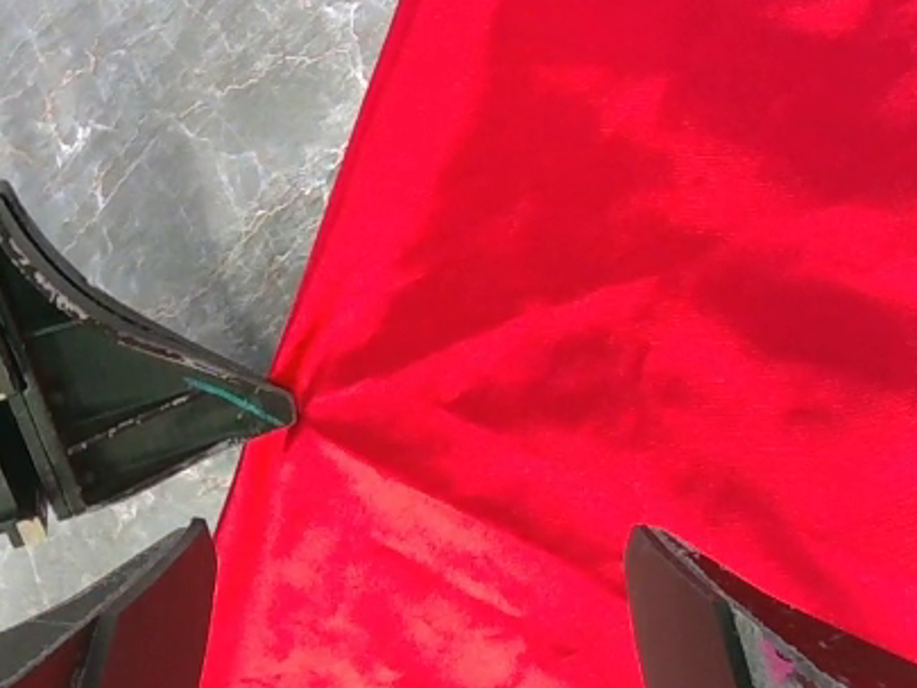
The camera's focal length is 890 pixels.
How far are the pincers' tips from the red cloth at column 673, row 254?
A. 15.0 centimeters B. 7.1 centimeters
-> A
